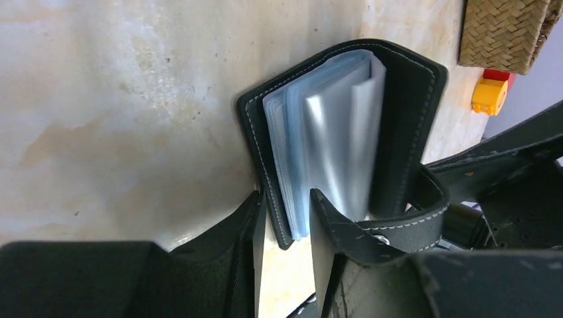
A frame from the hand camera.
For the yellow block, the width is 4.7 cm.
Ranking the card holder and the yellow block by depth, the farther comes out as the yellow block.
